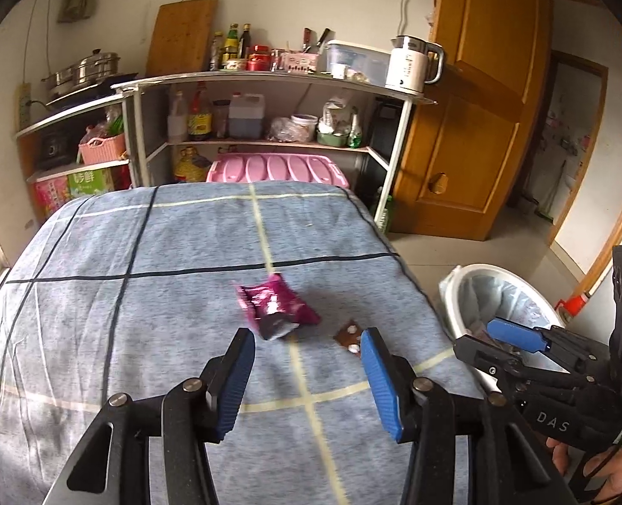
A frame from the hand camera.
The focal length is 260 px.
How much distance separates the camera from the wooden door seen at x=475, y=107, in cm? 94.2
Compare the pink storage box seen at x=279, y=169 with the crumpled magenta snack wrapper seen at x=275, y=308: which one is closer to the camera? crumpled magenta snack wrapper
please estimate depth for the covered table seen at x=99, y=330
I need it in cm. 18.4
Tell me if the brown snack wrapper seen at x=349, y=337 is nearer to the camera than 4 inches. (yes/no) No.
